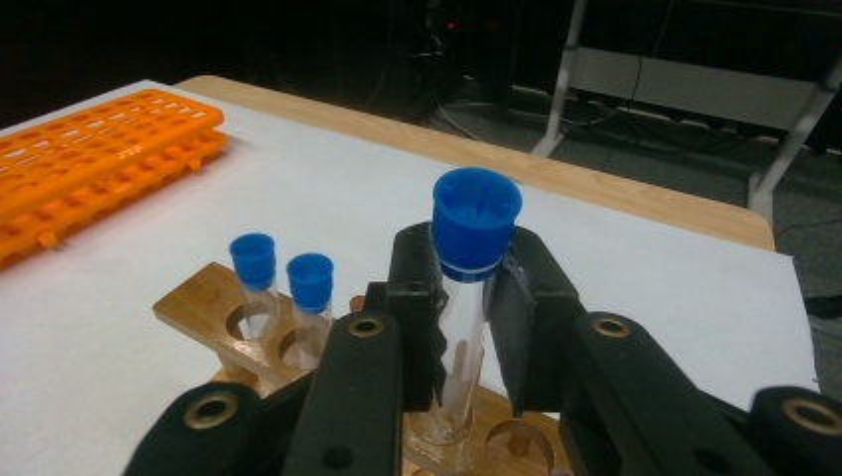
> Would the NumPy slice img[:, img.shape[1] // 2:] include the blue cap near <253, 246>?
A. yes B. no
B
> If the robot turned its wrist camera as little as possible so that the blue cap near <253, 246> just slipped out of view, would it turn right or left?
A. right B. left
A
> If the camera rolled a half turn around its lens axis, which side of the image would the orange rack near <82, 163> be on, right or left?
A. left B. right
B
